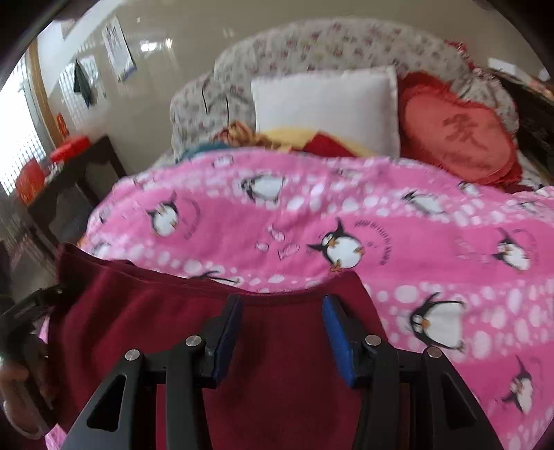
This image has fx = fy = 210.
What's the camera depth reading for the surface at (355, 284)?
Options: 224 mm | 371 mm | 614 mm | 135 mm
135 mm

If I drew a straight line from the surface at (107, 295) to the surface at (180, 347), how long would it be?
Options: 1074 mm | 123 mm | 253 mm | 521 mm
123 mm

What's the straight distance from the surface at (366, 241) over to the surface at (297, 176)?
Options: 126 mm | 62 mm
126 mm

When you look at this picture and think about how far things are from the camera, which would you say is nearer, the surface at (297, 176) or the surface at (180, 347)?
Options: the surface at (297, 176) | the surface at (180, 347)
the surface at (180, 347)

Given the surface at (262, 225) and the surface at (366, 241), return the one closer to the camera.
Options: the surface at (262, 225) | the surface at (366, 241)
the surface at (366, 241)

